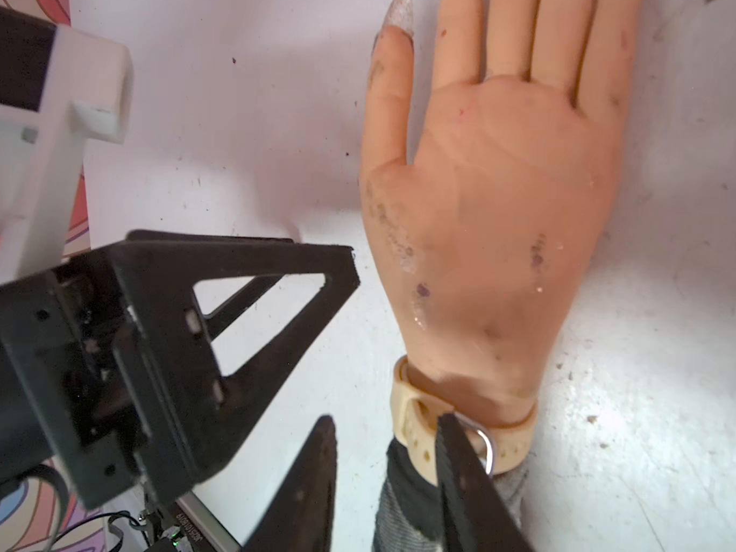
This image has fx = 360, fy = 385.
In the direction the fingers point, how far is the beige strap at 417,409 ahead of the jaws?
24 mm more.
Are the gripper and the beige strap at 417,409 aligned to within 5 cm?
yes
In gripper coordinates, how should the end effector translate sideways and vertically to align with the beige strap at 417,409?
You'd move 7 mm to the right and 21 mm down.
